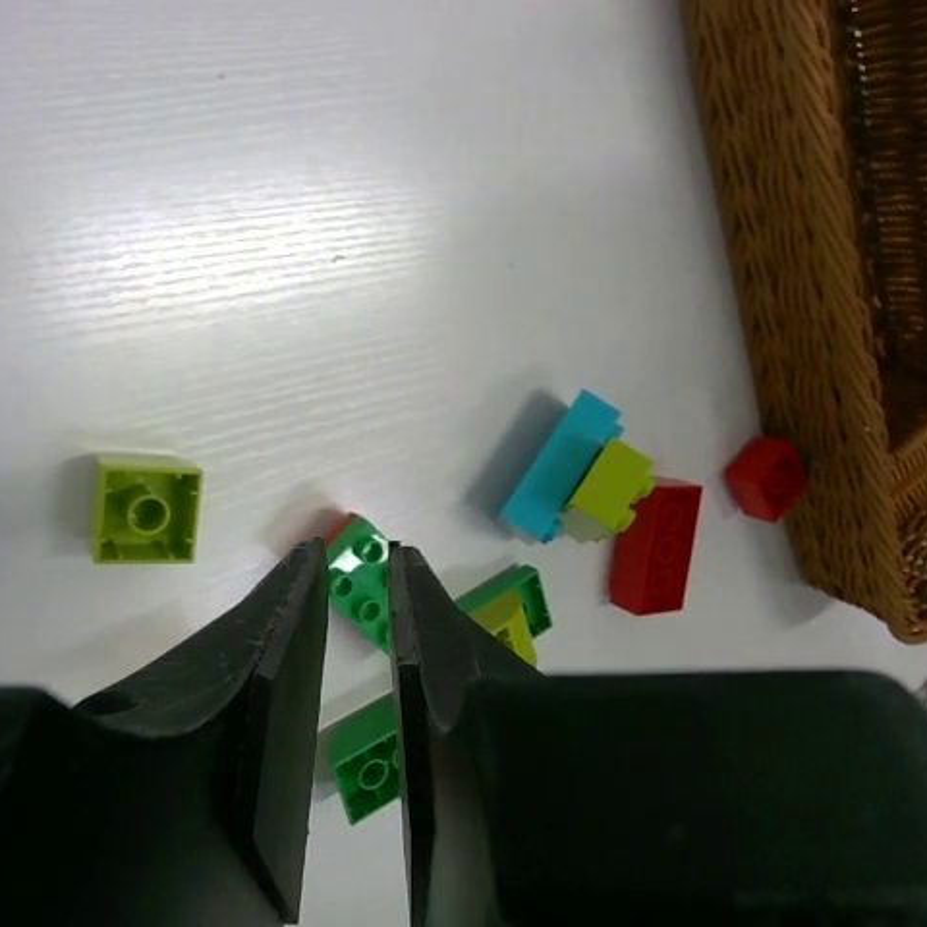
> How far to go forward till I'm level with the green brick at (x=147, y=497)?
6.4 cm or so.
> How far does the hand need to go straight ahead to be even with the red lego at (x=649, y=568)?
The red lego at (x=649, y=568): 11.1 cm.
> How far is the green brick at (x=147, y=497) laterally from where the fingertips are?
It comes to 6.9 cm left.
> Does the red lego at (x=649, y=568) lie left or right of the jaws?
The answer is right.
